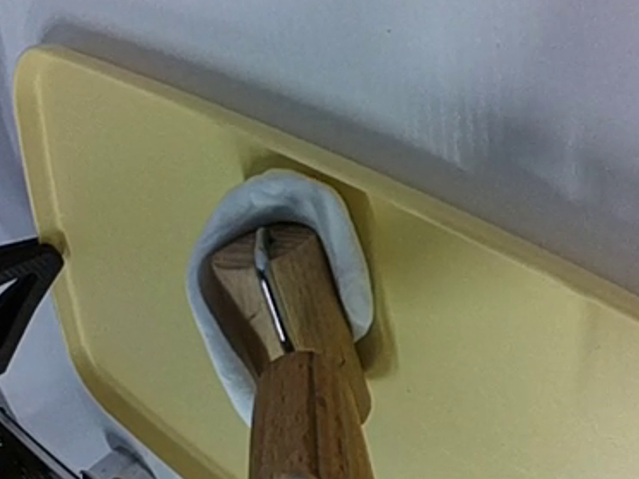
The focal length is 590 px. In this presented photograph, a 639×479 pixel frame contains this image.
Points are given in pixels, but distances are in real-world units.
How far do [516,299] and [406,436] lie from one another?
72mm

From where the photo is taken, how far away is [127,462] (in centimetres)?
38.4

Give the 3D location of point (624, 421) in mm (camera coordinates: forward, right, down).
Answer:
(131, 77, 45)

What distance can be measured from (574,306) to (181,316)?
165mm

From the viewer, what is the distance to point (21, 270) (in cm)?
27.7

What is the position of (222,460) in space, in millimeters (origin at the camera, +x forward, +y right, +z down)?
(285, -50, 112)

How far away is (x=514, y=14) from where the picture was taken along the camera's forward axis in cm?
11.0

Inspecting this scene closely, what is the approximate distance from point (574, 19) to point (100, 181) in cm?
19.5

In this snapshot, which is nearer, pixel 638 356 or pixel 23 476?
pixel 638 356

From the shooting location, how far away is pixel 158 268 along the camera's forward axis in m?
0.24

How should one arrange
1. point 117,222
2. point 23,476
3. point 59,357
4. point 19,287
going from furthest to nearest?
1. point 23,476
2. point 59,357
3. point 19,287
4. point 117,222

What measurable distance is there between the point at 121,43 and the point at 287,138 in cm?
7.9

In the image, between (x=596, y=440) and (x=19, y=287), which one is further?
(x=19, y=287)

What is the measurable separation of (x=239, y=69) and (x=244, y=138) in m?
0.02

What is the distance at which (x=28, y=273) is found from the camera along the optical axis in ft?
0.92

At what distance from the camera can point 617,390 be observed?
0.13 m

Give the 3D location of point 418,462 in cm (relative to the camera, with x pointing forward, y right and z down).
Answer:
(18.8, 3.3, 7.5)

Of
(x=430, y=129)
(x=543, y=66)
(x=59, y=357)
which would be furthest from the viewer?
(x=59, y=357)

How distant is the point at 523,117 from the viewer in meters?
0.12

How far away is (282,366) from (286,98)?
0.235 ft

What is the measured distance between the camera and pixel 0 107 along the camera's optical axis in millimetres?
279

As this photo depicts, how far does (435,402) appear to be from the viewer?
17.0 cm

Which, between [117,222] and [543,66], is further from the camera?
[117,222]
